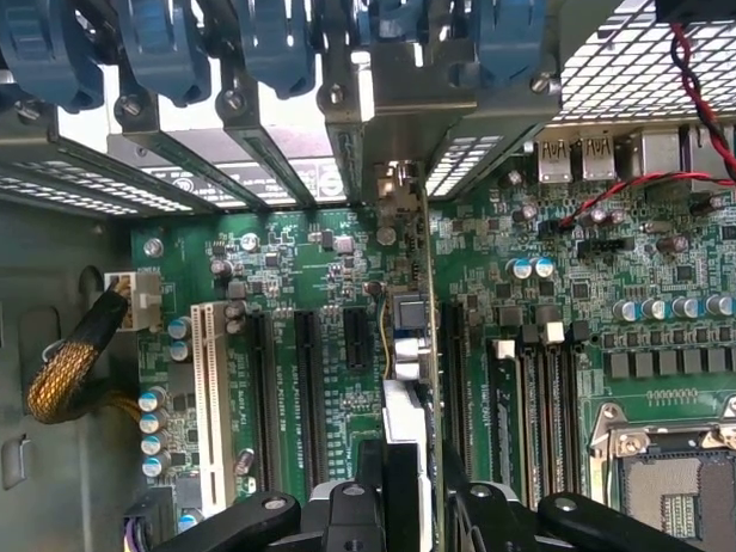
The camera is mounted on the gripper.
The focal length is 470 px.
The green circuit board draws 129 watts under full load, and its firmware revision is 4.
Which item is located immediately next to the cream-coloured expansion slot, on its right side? A black expansion slot is located immediately to the right of the cream-coloured one.
distance camera the blue plastic latches seen at x=277, y=36
[cm] 8.0
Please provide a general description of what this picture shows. The picture shows the inside of a computer case from above, with a black gripper holding an upright expansion card over a green circuit board.
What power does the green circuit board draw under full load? The green circuit board draws 129 watts under full load.
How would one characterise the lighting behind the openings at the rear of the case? The area behind the openings is very bright and appears overexposed in places.
